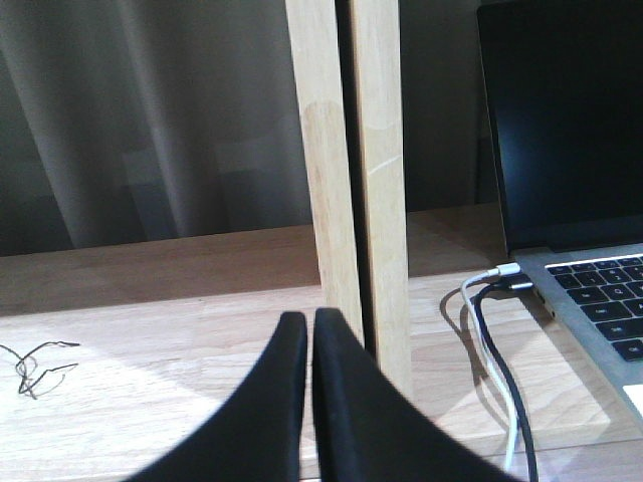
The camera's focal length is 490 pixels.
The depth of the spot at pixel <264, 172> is 614mm.
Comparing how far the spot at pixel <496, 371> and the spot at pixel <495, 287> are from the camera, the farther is the spot at pixel <495, 287>.
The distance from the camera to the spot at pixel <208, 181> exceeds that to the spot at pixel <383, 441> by 549mm.
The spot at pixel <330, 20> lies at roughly 183mm from the camera.
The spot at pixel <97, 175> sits 605mm from the camera.
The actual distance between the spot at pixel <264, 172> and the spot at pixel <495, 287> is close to 322mm.
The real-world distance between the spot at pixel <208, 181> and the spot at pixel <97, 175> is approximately 132mm.
